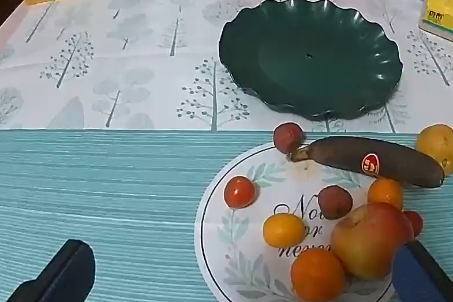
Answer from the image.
Input: How wide should I open the fingers to get around the dark banana (centimeters)? Tell me briefly.
Output: About 3.4 cm across.
Input: Between the dark banana at (371, 156) and the tomato at (239, 190), what's the distance (centimeters)? Tell me briefly.
Output: roughly 12.7 cm
